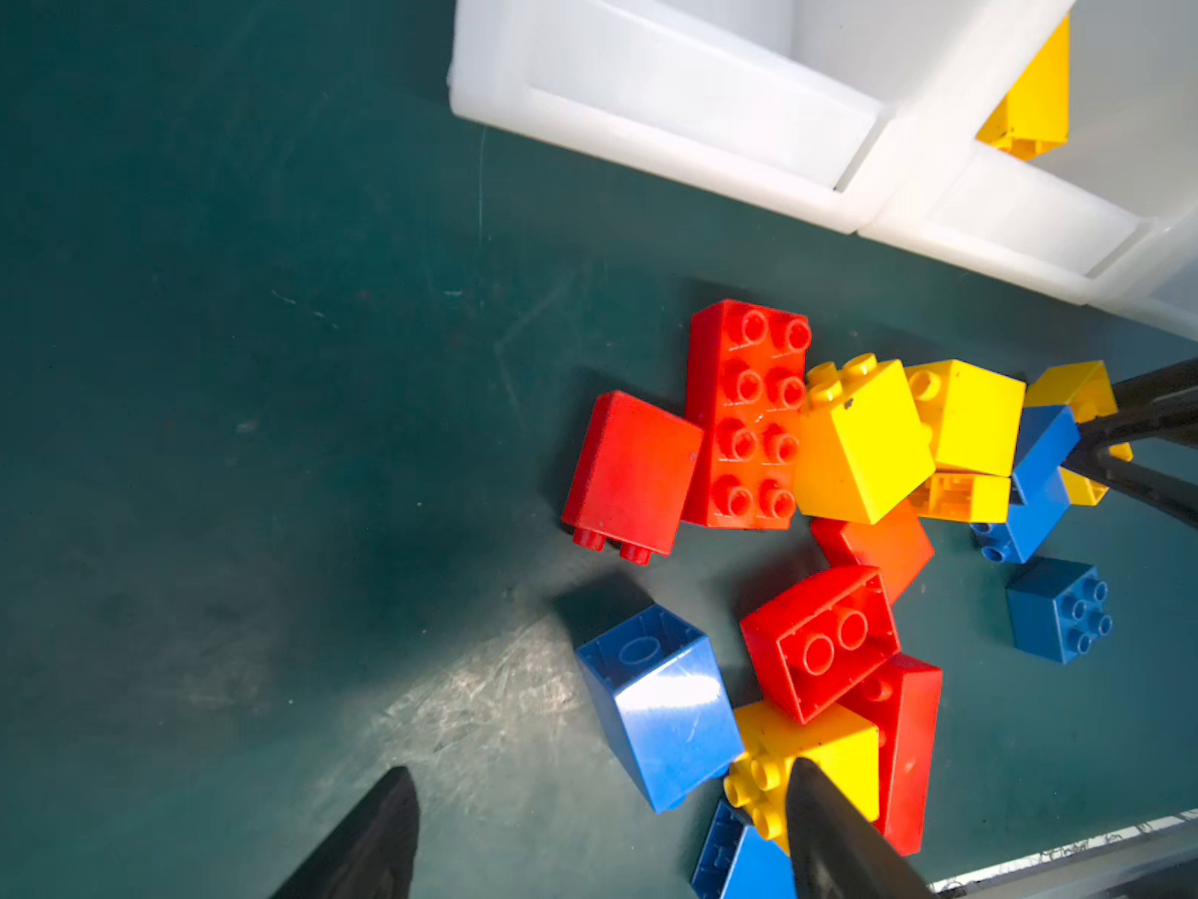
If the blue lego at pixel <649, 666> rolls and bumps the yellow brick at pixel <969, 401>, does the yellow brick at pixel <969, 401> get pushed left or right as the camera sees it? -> right
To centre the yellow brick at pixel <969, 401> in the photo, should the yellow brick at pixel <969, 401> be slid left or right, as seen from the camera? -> left
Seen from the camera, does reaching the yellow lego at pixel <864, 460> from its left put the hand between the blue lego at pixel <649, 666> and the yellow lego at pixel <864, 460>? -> yes
